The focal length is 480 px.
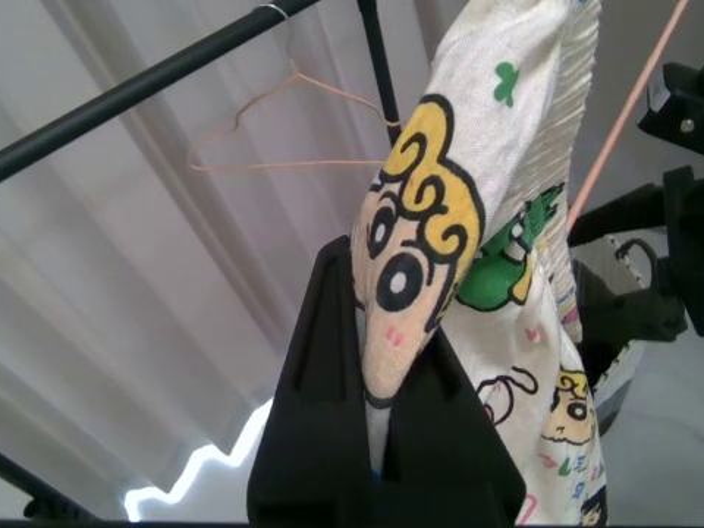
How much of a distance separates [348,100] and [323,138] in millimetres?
119

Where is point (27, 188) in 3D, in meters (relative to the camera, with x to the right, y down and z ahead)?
(-0.602, -0.140, 0.830)

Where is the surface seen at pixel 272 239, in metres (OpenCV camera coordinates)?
(-0.210, -0.061, 1.224)

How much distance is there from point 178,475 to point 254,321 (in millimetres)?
513

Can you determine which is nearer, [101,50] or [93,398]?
[101,50]

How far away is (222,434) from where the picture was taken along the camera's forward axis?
1.355m

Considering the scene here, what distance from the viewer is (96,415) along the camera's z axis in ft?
3.611

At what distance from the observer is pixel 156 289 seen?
3.538ft

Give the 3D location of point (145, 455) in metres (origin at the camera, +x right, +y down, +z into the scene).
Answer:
(-0.557, 0.518, 1.233)

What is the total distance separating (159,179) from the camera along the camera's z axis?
0.987m

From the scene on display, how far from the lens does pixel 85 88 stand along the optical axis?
83.2 centimetres

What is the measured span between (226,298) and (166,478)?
57.3 cm

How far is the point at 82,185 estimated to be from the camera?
0.893m

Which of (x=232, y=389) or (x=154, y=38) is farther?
(x=232, y=389)

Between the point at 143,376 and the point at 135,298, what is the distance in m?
0.220

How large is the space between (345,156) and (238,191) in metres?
0.324

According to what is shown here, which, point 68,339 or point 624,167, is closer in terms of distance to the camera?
point 68,339

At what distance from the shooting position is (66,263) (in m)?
0.925

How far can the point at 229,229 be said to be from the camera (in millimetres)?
1138

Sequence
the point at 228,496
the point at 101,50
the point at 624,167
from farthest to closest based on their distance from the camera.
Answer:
the point at 624,167 > the point at 228,496 > the point at 101,50

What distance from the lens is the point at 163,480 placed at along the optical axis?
130.4 cm

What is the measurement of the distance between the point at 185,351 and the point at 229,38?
0.886 meters

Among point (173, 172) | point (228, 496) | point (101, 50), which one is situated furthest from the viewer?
point (228, 496)
